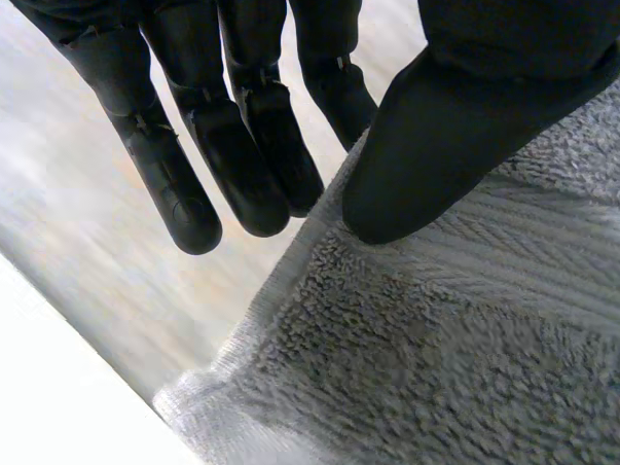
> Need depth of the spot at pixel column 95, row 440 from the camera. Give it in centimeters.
53.2 centimeters.
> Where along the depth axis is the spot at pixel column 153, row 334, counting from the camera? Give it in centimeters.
57.4 centimeters.
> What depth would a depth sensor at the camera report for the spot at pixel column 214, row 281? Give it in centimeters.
58.0 centimeters.
